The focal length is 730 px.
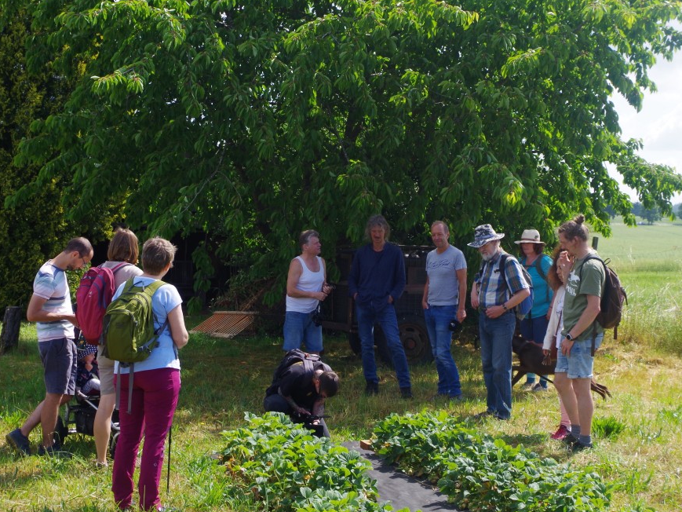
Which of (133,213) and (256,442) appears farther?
(133,213)

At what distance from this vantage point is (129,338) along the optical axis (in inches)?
163

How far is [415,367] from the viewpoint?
34.0ft

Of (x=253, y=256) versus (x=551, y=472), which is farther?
(x=253, y=256)

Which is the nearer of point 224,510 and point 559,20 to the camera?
point 224,510

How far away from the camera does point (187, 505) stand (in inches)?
186

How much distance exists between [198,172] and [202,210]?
55 centimetres

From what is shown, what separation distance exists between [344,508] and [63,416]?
3631mm

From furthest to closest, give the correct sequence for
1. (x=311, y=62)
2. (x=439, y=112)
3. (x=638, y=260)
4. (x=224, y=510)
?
(x=638, y=260) > (x=439, y=112) > (x=311, y=62) > (x=224, y=510)

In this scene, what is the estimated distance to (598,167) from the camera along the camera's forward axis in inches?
471

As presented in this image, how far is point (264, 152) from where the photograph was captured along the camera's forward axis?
8391 mm

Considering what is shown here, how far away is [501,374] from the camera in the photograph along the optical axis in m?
7.17

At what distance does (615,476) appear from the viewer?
5.49m

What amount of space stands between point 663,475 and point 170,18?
21.7 feet

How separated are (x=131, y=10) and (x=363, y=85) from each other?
281 centimetres

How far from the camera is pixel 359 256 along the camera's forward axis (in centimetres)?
838

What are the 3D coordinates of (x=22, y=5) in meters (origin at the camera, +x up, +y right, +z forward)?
(4.00, -5.10, 11.49)

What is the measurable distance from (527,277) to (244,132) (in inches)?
159

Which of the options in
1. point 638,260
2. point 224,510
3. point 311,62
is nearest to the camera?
point 224,510

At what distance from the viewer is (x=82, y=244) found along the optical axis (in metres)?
5.60

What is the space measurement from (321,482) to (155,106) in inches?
240

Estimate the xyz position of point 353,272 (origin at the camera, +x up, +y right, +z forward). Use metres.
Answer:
(-0.19, 0.14, 8.40)

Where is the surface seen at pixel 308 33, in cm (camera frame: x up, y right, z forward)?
(265, -38, 859)
